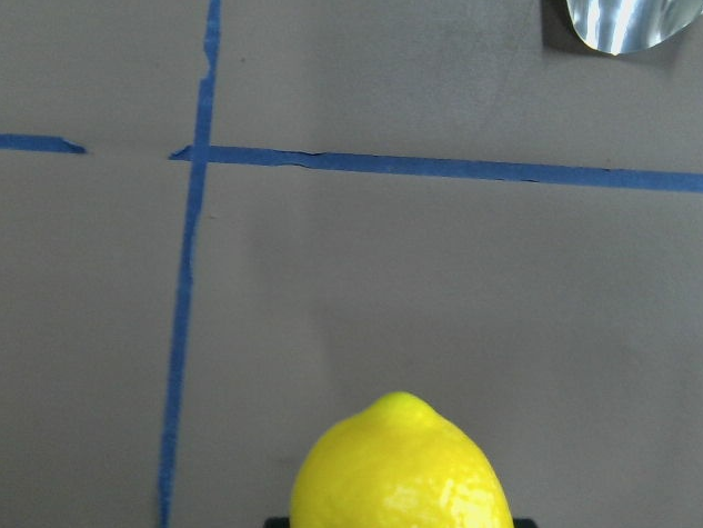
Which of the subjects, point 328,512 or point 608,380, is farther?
point 608,380

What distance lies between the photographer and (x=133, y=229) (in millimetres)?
310

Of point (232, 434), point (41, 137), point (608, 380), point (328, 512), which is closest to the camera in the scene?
point (328, 512)

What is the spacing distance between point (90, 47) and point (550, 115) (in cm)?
28.0

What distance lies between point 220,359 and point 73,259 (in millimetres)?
111

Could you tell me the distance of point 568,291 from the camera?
27.7cm

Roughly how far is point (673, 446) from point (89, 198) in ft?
1.18

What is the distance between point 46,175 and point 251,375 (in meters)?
0.18

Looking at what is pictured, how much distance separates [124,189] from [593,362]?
0.29 metres

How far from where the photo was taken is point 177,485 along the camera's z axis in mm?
299

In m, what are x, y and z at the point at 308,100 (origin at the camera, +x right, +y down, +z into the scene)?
(-0.025, -0.096, 0.301)

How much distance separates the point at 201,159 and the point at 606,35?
0.780ft

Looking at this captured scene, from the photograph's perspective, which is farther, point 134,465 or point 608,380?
point 134,465

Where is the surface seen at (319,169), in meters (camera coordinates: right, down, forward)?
(-0.019, -0.055, 0.298)

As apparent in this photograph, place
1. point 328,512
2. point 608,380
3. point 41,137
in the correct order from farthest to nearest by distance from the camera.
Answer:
point 41,137 > point 608,380 > point 328,512

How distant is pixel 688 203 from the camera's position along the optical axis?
0.892 ft

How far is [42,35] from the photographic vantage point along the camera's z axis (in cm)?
32.5

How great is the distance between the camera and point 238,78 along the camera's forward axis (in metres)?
0.31

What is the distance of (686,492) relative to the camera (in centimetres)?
26.5

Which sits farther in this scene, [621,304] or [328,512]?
[621,304]

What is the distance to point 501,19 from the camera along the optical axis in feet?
0.95

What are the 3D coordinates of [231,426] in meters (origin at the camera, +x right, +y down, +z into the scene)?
(-0.069, 0.093, 0.296)

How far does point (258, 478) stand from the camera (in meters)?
0.29
